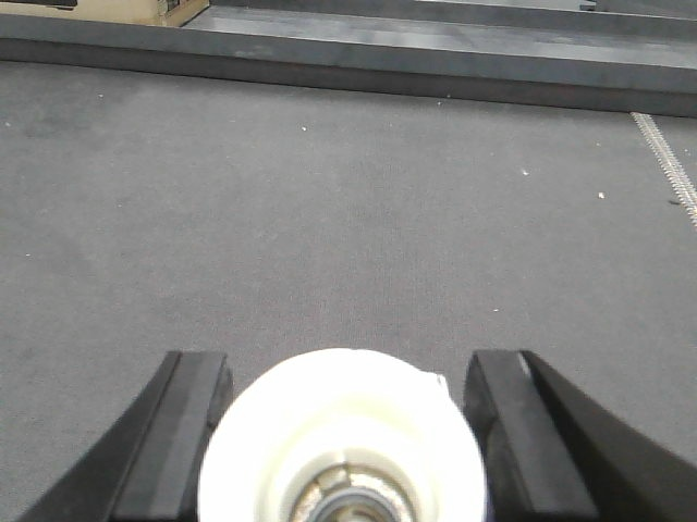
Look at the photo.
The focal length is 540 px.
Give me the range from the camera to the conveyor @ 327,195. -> About 674 mm from the camera.
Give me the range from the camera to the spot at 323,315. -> About 537 mm from the camera.
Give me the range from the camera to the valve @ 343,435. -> About 101 mm from the camera.
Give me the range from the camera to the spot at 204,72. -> About 859 mm from the camera.
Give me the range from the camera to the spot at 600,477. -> About 73 mm from the camera.
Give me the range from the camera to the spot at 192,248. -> About 599 mm from the camera.
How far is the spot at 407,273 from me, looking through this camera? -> That's 582 mm.
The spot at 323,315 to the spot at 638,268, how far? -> Just about 357 mm.
